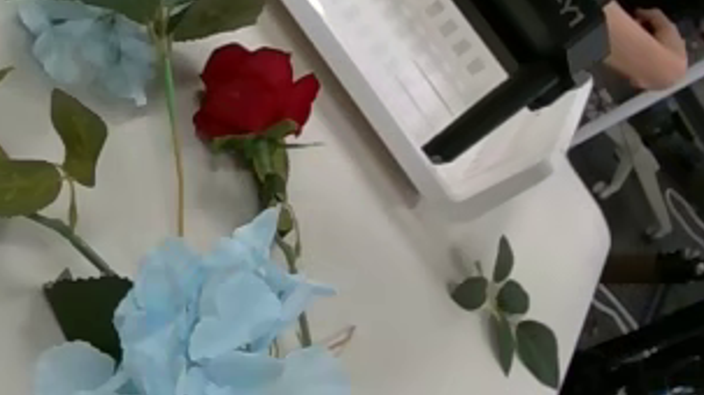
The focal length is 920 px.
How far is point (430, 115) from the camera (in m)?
0.881
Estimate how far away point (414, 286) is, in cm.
72.2
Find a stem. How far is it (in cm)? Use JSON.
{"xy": [163, 45], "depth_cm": 59.8}
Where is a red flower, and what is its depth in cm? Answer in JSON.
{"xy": [238, 91], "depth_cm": 60.5}
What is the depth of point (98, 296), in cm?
46.0
